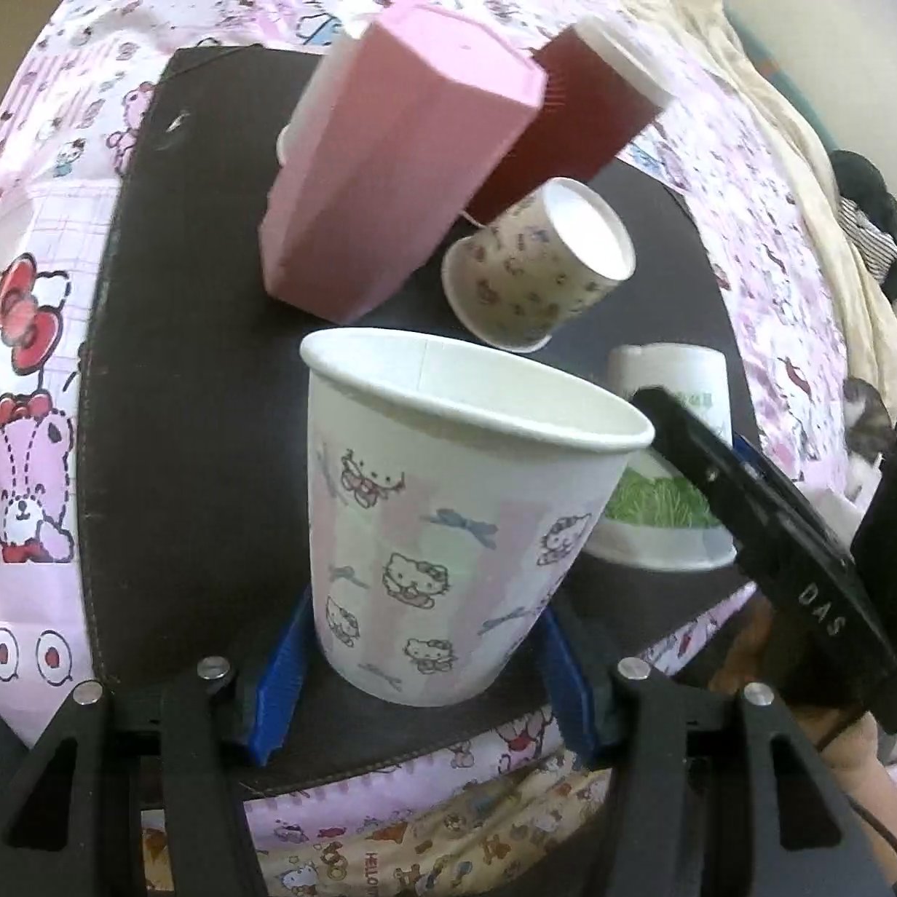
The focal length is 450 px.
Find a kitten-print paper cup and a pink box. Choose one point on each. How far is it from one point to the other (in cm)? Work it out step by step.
Kitten-print paper cup: at (464, 468), depth ≈ 6.1 cm
Pink box: at (432, 97), depth ≈ 7.4 cm
Difference across the image ≈ 8.1 cm
Depth difference = 7.4 - 6.1 = 1.3 cm
Total distance = sqrt(difference across the image^2 + depth difference^2) = sqrt(8.1^2 + 1.3^2) = 8.2 cm
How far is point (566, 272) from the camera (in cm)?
15.7
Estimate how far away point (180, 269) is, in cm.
15.1
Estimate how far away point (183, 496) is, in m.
0.14
